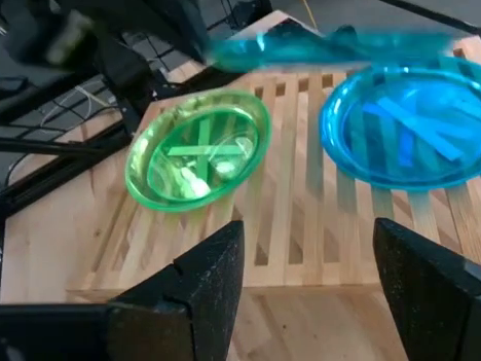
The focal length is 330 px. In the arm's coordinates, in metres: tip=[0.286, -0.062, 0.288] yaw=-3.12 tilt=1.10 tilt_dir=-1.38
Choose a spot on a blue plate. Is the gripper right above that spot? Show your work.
Blue plate: pixel (421, 119)
Going straight down, the gripper lands at: (363, 342)
Error right in the picture ≈ 0.080 m
Error up in the picture ≈ 0.174 m
Picture right, in the arm's axes = (cos(yaw), sin(yaw)) = (cos(-3.12), sin(-3.12)) = (-1.000, -0.022)
Picture up, in the arm's axes = (-sin(yaw), cos(yaw)) = (0.022, -1.000)
Move = error right * picture right + error up * picture up = 0.080 * (-1.000, -0.022) + 0.174 * (0.022, -1.000) = (-0.076, -0.176) m
New position = tip + move = (0.286, -0.062) + (-0.076, -0.176) = (0.210, -0.238) m
Length of the move = sqrt((-0.076)^2 + (-0.176)^2) = 0.192 m
Lined up (within 0.02 m)? 0.192 >= 0.02, so no
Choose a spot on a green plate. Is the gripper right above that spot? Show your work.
Green plate: pixel (197, 150)
Going straight down, the gripper lands at: (363, 342)
Error right in the picture ≈ -0.141 m
Error up in the picture ≈ 0.195 m
Picture right, in the arm's axes = (cos(yaw), sin(yaw)) = (cos(-3.12), sin(-3.12)) = (-1.000, -0.022)
Picture up, in the arm's axes = (-sin(yaw), cos(yaw)) = (0.022, -1.000)
Move = error right * picture right + error up * picture up = -0.141 * (-1.000, -0.022) + 0.195 * (0.022, -1.000) = (0.145, -0.192) m
New position = tip + move = (0.286, -0.062) + (0.145, -0.192) = (0.431, -0.254) m
Length of the move = sqrt(0.145^2 + (-0.192)^2) = 0.241 m
Lined up (within 0.02 m)? 0.241 >= 0.02, so no
